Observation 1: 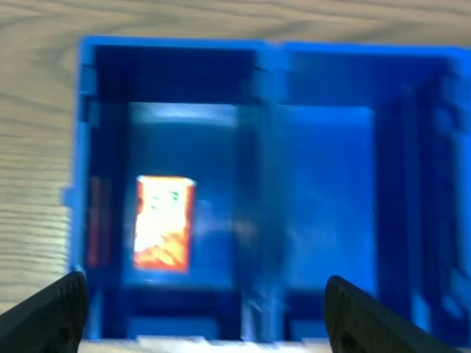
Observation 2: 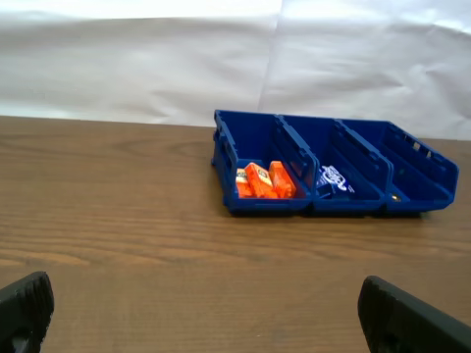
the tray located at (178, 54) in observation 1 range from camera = 174 mm
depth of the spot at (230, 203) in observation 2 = 386 mm
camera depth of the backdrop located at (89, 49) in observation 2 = 517 mm
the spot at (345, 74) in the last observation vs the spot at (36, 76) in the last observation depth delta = 121 mm
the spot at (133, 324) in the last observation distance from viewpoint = 250 mm
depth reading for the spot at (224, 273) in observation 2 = 315 mm
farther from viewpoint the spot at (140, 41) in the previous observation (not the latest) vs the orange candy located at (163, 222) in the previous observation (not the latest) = The orange candy located at (163, 222) in the previous observation (not the latest)
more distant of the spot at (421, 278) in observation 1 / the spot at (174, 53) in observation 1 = The spot at (421, 278) in observation 1
